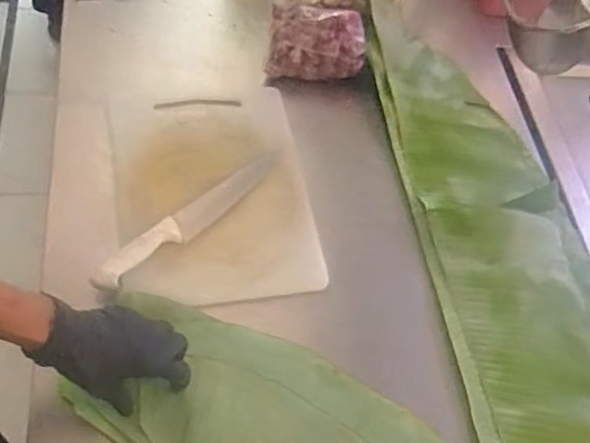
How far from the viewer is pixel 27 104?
190.1 cm

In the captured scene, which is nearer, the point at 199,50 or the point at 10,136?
the point at 199,50

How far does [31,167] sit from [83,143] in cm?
116.4

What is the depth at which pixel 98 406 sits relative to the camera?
0.626 meters

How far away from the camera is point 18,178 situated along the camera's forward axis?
1.843 meters

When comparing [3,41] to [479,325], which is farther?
[3,41]

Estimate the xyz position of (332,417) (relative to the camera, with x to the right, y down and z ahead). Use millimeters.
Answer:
(41, 214, 644)

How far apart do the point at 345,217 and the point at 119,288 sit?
0.970 feet

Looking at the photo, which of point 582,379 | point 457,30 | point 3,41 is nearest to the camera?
point 582,379

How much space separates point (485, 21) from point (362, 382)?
0.742m

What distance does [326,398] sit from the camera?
65.5 cm

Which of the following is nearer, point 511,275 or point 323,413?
point 323,413

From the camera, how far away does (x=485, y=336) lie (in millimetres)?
727

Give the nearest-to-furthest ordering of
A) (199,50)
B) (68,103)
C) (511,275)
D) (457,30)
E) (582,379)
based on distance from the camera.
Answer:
(582,379) < (511,275) < (68,103) < (199,50) < (457,30)

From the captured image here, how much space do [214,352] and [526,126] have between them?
657 millimetres

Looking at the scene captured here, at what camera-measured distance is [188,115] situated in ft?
2.881

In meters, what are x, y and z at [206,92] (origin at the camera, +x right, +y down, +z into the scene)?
(-0.128, -0.185, 0.918)

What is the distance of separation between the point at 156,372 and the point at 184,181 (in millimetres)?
285

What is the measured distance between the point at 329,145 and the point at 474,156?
0.213 meters

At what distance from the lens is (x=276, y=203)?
803 millimetres

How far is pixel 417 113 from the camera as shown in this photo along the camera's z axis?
90.9cm

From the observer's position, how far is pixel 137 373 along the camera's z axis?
588 millimetres

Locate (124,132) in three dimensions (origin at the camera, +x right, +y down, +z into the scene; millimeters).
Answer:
(-226, -116, 836)
